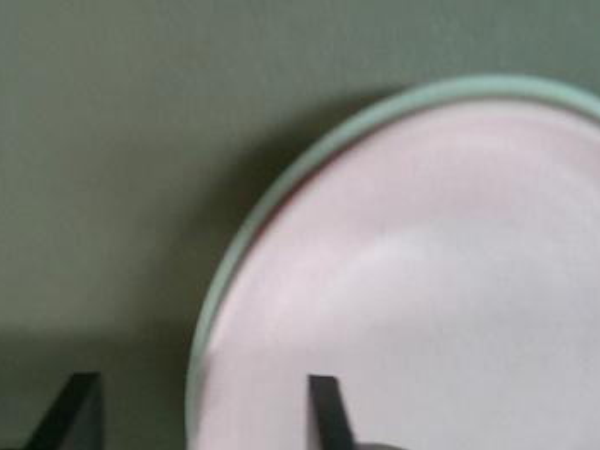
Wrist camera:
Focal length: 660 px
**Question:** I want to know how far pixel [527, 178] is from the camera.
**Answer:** 21.7 centimeters

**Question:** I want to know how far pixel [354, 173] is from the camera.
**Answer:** 19.8 centimeters

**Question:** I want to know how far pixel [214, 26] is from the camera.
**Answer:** 19.5 centimeters

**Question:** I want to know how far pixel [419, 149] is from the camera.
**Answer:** 20.2 centimeters

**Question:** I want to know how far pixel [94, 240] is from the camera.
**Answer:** 19.6 centimeters

